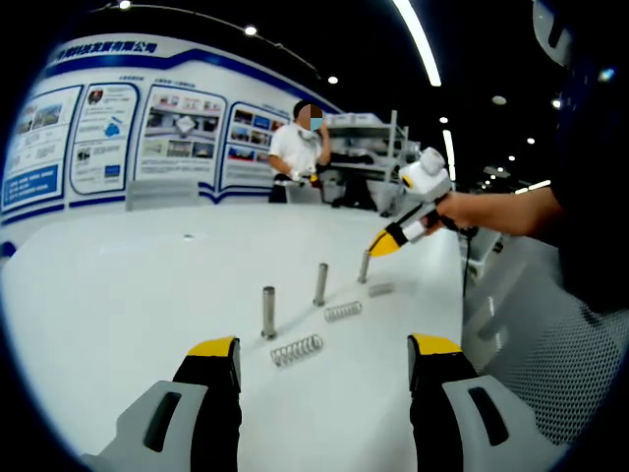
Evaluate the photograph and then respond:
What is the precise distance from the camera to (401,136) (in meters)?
2.544

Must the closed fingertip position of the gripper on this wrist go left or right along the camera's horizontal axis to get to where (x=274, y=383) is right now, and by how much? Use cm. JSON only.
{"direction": "left", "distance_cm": 4.1}

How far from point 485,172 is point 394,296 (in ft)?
16.744

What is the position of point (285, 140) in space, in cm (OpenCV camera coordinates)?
(-27.4, -81.8, 153.1)

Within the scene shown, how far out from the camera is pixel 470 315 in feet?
0.949

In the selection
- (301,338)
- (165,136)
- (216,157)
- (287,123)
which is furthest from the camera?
(287,123)

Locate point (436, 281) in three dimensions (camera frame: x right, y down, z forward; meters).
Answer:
(0.256, 0.088, 0.398)

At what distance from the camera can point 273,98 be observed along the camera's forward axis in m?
2.302

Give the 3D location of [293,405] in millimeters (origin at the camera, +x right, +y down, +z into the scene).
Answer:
(-20, 126, 123)

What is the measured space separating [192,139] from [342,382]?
2.405 meters

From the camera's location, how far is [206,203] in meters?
2.121

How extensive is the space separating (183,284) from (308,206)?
1.310 meters

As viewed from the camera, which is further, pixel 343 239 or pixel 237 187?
pixel 237 187

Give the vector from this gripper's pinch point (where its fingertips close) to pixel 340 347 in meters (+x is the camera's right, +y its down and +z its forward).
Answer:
(0.019, 0.053, 0.082)

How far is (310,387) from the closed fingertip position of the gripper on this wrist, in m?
0.070

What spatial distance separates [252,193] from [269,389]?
106.52 inches

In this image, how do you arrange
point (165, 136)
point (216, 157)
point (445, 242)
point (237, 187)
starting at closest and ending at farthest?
point (445, 242)
point (165, 136)
point (216, 157)
point (237, 187)

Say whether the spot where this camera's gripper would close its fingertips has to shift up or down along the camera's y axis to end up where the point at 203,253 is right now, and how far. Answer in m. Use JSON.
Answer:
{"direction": "up", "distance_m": 0.034}

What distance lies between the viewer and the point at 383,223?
3.825 feet

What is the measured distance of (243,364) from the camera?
15.6 centimetres

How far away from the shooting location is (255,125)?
7.439 ft

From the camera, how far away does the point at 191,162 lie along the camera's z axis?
180.6 cm

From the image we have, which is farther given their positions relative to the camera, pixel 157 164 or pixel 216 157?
pixel 216 157

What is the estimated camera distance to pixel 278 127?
2.551 meters

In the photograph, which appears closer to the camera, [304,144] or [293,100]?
[304,144]

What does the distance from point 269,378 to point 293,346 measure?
4.4 cm

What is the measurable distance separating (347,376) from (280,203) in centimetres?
158.8
